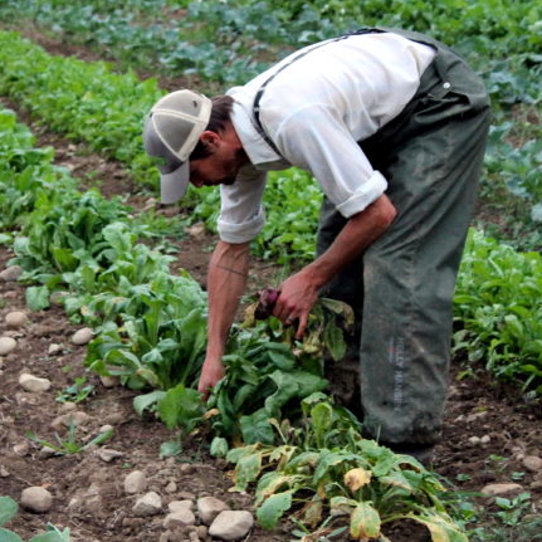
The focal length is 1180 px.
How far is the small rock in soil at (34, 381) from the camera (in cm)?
466.0
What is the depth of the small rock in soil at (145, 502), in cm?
364.1
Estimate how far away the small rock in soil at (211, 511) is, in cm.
357.8
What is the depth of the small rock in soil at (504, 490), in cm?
376.2
